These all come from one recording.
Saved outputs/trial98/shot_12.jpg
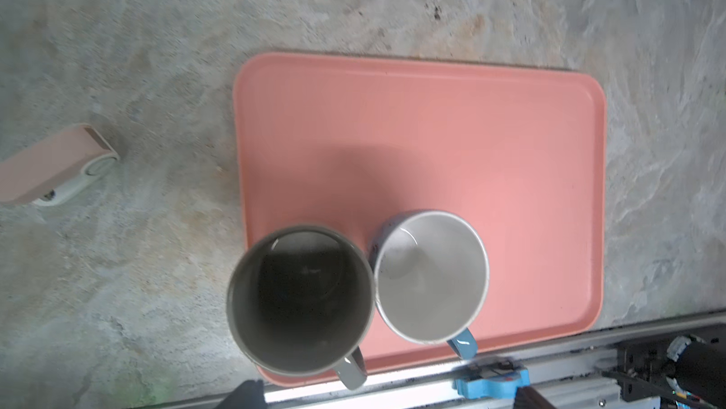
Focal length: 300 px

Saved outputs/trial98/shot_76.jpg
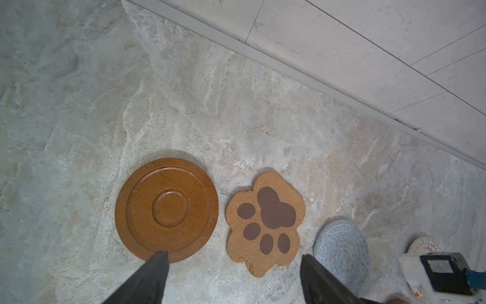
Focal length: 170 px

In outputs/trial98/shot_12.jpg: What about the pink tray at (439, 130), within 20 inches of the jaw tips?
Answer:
Yes.
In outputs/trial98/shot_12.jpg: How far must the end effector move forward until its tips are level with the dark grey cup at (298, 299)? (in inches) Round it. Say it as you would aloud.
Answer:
Six inches.
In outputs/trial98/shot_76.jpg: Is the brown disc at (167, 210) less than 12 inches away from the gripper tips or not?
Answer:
Yes.
